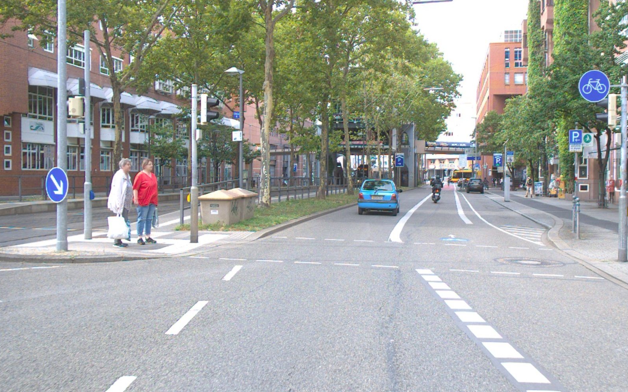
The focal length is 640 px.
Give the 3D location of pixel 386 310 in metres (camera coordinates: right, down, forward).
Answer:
(0.86, 1.29, 7.53)

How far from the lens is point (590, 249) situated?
1369 cm

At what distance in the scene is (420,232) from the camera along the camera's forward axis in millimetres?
17580

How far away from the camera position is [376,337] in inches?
244

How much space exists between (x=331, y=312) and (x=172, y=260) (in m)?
4.77

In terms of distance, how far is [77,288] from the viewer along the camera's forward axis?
8.71 meters

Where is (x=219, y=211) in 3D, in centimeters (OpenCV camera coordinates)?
(-254, 39, 1723)

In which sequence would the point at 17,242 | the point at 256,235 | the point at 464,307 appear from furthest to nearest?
the point at 256,235, the point at 17,242, the point at 464,307

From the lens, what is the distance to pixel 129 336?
613 centimetres

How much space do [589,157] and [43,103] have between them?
137ft

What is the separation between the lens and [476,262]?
11.8 m

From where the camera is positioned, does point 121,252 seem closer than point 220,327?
No

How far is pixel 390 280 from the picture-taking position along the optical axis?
9592 mm

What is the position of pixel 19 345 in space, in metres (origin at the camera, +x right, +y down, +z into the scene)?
(-2.61, 1.26, 5.82)

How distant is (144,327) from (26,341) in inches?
42.3

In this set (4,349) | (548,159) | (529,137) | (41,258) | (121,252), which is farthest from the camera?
(548,159)

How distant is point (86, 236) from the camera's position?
15269 millimetres

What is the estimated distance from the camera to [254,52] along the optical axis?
4308 centimetres

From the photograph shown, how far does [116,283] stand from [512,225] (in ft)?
49.1

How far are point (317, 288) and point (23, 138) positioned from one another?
4692 cm

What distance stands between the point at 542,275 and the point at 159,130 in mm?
58517

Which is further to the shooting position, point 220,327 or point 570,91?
point 570,91

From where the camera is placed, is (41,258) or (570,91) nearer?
(41,258)
